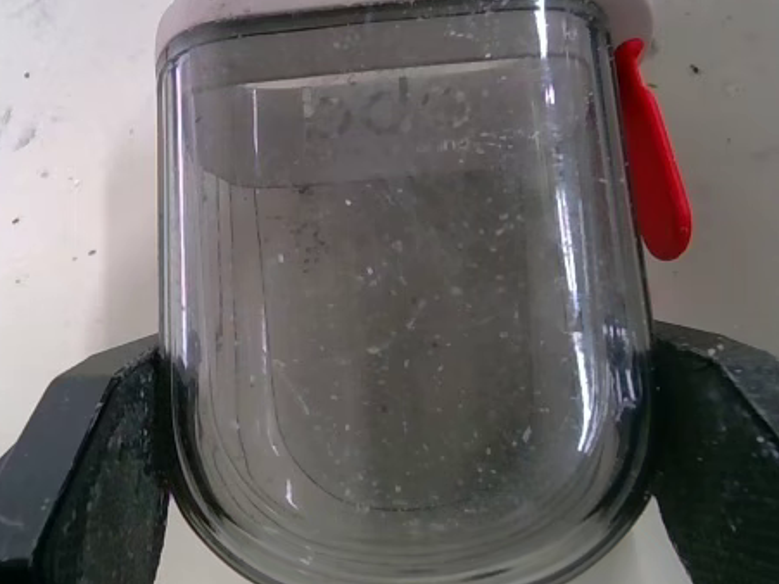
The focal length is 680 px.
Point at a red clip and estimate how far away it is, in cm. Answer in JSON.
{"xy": [662, 199], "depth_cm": 9.1}
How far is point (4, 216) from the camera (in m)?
0.15
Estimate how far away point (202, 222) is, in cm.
9.1
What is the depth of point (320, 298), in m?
0.09
